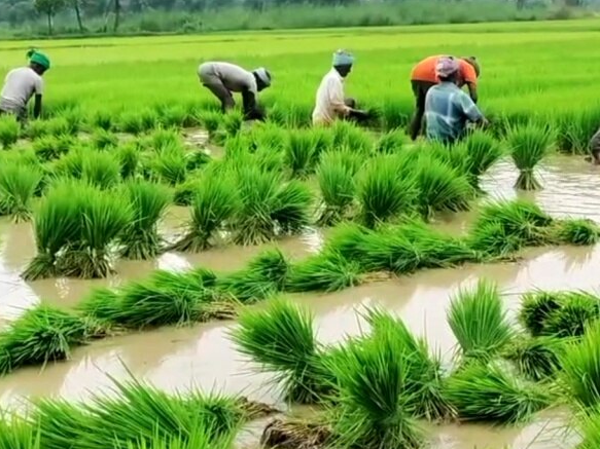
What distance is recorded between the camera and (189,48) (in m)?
24.6

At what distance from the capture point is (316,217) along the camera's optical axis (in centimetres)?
579

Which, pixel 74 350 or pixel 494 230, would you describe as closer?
pixel 74 350

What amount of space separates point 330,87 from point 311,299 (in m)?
4.99

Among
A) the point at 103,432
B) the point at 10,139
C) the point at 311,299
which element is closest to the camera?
the point at 103,432

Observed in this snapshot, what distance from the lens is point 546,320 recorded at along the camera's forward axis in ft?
11.5

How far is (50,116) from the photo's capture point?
36.3 feet

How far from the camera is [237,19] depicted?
146 feet

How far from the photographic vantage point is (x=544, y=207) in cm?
605

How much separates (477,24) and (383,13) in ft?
18.8

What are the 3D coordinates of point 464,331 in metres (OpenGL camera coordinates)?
(0.54, -0.35, -3.26)

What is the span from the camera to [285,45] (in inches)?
945

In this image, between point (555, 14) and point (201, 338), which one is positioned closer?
point (201, 338)

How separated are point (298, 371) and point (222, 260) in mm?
1991

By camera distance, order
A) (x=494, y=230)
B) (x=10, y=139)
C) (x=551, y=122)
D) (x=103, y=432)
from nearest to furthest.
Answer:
(x=103, y=432) → (x=494, y=230) → (x=551, y=122) → (x=10, y=139)

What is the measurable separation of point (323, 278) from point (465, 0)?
50.4 m

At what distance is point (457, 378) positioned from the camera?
2.91 meters

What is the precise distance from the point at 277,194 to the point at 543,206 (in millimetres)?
1743

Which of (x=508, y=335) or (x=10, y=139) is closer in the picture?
(x=508, y=335)

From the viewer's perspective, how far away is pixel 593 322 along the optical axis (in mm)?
3154

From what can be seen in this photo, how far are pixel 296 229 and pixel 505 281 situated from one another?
149 cm

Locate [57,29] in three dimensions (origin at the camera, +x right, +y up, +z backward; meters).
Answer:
(-10.52, 8.48, -43.75)

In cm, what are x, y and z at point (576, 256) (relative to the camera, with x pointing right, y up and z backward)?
(133, -15, -478)
